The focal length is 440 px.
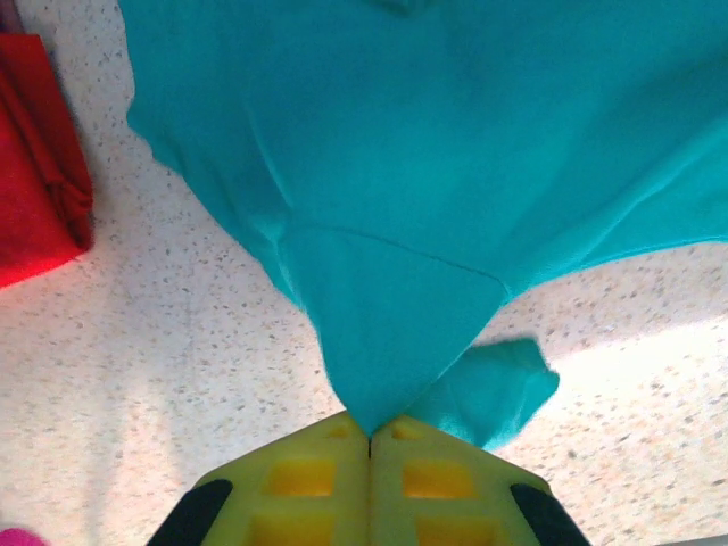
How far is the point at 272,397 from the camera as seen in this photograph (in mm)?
284

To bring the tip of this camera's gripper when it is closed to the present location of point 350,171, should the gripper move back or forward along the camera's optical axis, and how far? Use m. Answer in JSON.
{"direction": "forward", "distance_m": 0.127}

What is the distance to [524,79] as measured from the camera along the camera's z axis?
201mm

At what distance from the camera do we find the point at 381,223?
216 mm

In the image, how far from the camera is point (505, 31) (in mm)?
201

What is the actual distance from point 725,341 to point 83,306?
38.8 centimetres

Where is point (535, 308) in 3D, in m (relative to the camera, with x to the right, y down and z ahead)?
(0.093, 0.020, 0.241)

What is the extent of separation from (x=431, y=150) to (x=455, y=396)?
128mm

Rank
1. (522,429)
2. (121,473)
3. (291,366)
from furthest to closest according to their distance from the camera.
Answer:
(121,473), (291,366), (522,429)

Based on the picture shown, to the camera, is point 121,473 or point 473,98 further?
point 121,473

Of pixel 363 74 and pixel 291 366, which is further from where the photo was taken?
pixel 291 366

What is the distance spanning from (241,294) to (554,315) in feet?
0.604

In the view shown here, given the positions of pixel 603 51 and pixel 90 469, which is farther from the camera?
pixel 90 469

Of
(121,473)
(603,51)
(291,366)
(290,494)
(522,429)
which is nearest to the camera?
(290,494)

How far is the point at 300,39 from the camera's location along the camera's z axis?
0.735ft

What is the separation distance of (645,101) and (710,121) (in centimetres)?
2.7

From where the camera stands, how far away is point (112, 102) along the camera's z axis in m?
0.276

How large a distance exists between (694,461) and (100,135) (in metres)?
0.397

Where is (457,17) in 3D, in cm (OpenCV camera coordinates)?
(4.4, -12.0, 20.6)

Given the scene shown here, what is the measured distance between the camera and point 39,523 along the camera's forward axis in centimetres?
34.6

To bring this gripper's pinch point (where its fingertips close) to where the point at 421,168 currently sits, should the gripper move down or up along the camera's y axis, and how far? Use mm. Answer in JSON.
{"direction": "up", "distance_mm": 84}

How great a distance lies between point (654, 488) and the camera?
0.242m

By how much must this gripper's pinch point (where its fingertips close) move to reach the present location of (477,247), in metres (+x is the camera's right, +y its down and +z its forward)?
(0.053, -0.046, 0.118)

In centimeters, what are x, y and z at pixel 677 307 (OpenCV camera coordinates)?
(16.1, 1.8, 22.6)

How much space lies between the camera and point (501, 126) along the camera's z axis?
0.671ft

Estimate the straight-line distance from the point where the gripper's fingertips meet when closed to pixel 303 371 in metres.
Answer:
0.189

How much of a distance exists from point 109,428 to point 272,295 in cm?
16.7
